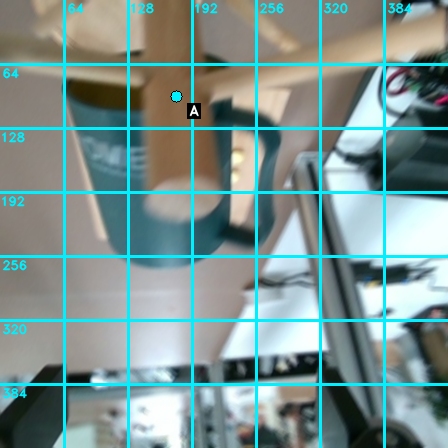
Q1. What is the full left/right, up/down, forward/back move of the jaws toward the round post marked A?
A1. 0.1 inches left, 4.3 inches up, 0.7 inches back.

